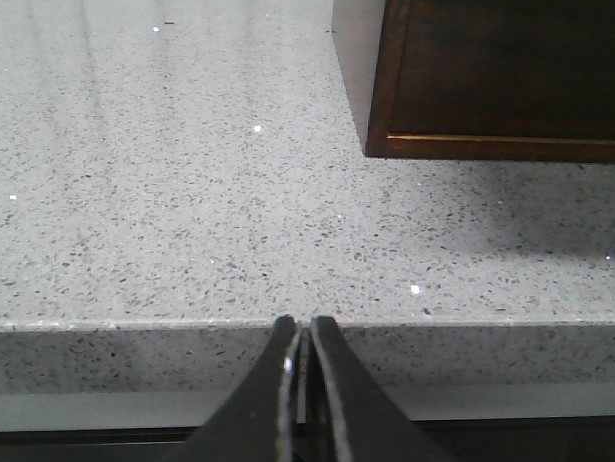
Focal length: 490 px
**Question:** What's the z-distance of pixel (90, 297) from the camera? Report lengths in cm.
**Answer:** 19.6cm

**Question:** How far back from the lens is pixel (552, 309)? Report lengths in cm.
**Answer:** 20.1cm

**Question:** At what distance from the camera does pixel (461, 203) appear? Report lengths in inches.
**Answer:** 10.3in

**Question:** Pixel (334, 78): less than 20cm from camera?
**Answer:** no

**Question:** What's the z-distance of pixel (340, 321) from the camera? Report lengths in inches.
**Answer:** 7.5in

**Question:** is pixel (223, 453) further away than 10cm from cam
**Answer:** no

